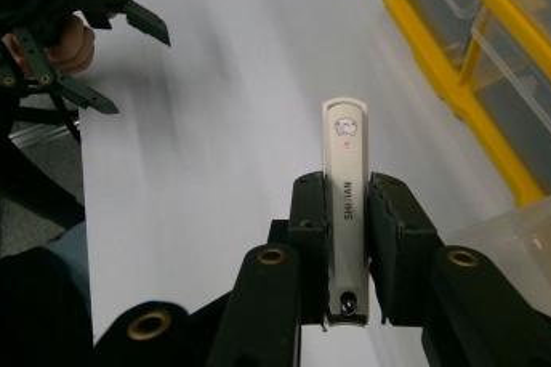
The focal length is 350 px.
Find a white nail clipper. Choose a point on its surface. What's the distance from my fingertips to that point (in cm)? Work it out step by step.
Where the fingertips would meet: pixel (339, 201), depth ≈ 11.2 cm
White nail clipper: pixel (343, 111), depth ≈ 9.5 cm
Forward = object depth - fingertip depth = 9.5 - 11.2 = -1.7 cm
Right of the fingertips ≈ 0.0 cm
Down from the fingertips ≈ -2.6 cm
Distance = √(forward² + right² + down²) = √((-1.7)² + 0.0² + (-2.6)²) = 3.1 cm
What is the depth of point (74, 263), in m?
0.42
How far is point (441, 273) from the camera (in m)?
0.07
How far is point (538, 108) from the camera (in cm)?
19.2
